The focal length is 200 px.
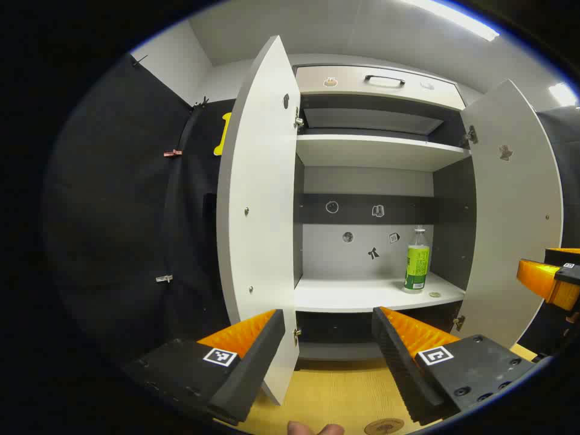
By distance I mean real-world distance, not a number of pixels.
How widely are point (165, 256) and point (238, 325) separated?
931mm

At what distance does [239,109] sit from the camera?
0.172 m

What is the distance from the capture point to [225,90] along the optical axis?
949 millimetres

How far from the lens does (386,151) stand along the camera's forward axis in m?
0.460

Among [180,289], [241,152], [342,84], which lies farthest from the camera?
[180,289]

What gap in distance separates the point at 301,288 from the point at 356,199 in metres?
0.388

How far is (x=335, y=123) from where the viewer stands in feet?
1.972

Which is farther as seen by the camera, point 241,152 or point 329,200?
point 329,200

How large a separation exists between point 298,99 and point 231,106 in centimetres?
77.3

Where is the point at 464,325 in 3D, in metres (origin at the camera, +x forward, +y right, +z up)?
(0.267, 0.439, -0.333)

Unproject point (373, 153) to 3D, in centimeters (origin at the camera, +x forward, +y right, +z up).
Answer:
(49.3, 23.2, 21.3)

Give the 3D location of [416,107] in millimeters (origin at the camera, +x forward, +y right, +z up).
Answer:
(380, 341, 372)

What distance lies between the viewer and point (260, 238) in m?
0.240

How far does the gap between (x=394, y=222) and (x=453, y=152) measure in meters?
0.349

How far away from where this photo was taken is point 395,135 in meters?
0.596

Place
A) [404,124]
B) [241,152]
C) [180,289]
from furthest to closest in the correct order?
1. [180,289]
2. [404,124]
3. [241,152]

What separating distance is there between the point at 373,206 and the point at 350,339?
0.527 m

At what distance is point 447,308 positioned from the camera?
37.9 centimetres

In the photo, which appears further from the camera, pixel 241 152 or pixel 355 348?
pixel 355 348

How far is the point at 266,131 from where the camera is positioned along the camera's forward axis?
0.245m

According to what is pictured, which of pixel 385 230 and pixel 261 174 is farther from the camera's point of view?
pixel 385 230

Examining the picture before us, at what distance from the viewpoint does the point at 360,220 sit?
2.100 ft

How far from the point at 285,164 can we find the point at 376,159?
0.346 metres
